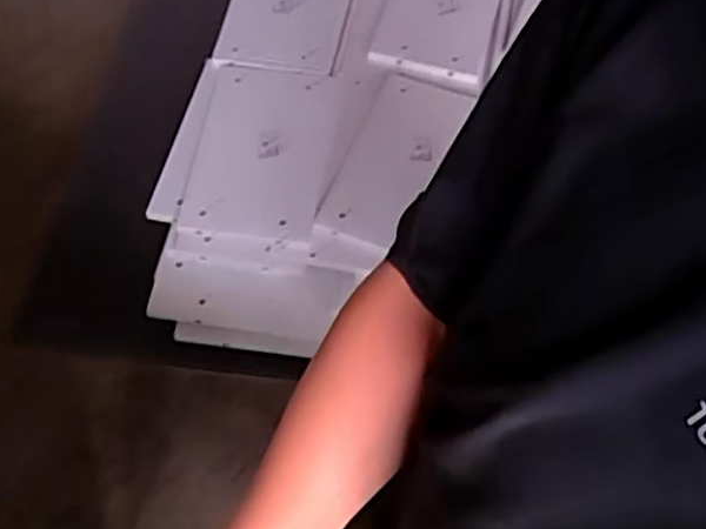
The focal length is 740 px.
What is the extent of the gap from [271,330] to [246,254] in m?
0.134

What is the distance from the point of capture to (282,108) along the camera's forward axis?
136.9 cm

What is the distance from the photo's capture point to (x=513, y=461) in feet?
0.994

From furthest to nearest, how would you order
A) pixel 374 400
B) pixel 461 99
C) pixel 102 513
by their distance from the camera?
pixel 102 513 > pixel 461 99 > pixel 374 400

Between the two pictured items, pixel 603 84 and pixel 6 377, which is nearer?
pixel 603 84

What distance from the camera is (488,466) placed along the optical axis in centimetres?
31.6

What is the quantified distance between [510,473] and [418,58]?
1185 mm

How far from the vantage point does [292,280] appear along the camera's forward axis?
48.43 inches

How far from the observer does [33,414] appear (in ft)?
6.635

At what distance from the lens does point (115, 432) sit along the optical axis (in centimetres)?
183.4

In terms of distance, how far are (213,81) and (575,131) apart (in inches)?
46.60

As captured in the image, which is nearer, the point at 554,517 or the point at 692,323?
the point at 692,323

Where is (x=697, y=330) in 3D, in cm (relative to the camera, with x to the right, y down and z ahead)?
(10.1, 1.9, 22.9)

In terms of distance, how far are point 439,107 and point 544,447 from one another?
3.604ft

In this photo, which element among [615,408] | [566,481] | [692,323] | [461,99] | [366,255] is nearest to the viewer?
[692,323]

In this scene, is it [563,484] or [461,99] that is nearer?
[563,484]

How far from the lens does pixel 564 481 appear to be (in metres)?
0.283

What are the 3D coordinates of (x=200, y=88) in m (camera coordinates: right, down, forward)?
(-0.288, -0.333, 1.375)

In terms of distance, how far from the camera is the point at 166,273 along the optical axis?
1.253 m

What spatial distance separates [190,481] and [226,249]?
92.7 cm

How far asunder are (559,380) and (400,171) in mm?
1011

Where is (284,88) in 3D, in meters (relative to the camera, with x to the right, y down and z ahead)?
(-0.131, -0.333, 1.389)

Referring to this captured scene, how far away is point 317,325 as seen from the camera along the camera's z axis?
4.037ft
